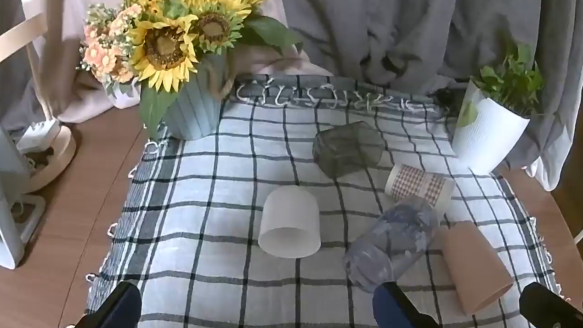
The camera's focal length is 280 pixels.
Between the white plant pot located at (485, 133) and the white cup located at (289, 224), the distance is 40.4 cm.
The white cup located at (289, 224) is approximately 6.3 cm in width.
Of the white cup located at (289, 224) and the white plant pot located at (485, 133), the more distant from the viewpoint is the white plant pot.
